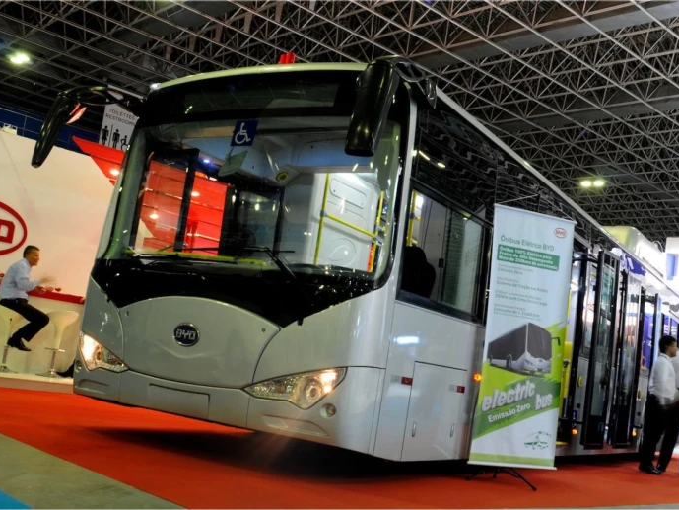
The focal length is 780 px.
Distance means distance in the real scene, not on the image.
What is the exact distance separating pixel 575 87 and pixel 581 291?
42.9ft

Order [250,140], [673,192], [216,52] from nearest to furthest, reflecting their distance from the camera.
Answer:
1. [250,140]
2. [216,52]
3. [673,192]

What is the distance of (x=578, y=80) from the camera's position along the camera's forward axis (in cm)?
1911

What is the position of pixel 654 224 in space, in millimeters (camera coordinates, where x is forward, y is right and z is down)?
(34147, 13782, -1335)

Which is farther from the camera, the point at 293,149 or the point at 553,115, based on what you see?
the point at 553,115

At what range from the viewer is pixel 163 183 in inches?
216

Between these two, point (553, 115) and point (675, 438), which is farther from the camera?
point (553, 115)

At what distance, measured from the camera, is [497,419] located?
586 centimetres

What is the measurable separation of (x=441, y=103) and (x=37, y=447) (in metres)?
3.42

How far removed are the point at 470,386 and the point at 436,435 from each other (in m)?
0.60

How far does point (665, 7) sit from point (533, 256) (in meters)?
10.3

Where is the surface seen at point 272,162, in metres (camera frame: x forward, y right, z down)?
(5.06, -0.44, -0.60)

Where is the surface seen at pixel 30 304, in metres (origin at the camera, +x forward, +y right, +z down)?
(9.79, -3.92, 0.62)

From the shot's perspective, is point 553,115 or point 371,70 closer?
point 371,70

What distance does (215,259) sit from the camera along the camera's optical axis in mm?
4940

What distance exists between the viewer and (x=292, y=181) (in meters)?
4.95

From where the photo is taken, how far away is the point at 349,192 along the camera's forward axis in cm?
487

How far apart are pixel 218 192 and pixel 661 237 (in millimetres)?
34280

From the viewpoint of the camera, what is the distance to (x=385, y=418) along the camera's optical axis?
479 cm

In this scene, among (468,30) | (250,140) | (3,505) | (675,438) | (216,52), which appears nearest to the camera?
(3,505)

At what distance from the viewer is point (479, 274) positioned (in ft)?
19.7

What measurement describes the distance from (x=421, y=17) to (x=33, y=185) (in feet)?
32.5

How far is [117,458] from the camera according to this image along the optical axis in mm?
4605
